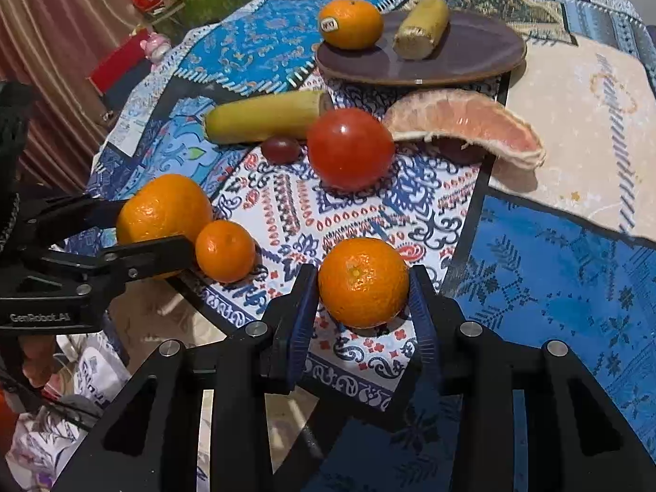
1. If the robot pushed the long yellow-green fruit at (x=251, y=120) sideways toward the red tomato at (x=351, y=150), would it push to the right or left, as seen by the camera?
right
2. If the gripper is at the image centre, which way, right or left, must it move in the image to get away from the dark round plate at (x=478, y=47)?
left
3. If the long yellow-green fruit at (x=251, y=120) and the red tomato at (x=351, y=150) swapped places, on which side of the long yellow-green fruit at (x=251, y=120) would the red tomato at (x=351, y=150) then be in the image, right or left?
left
